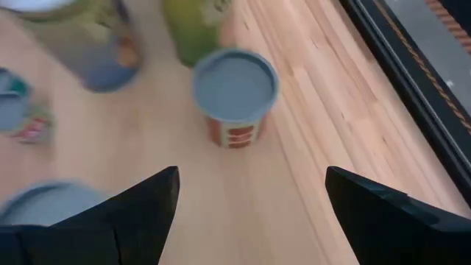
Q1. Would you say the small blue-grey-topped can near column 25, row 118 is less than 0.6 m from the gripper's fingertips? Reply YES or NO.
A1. YES

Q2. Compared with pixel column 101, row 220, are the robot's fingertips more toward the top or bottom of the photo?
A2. top

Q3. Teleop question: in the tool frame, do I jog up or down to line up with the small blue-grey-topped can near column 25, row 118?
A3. down

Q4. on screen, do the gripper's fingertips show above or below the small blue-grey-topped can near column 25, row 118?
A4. below

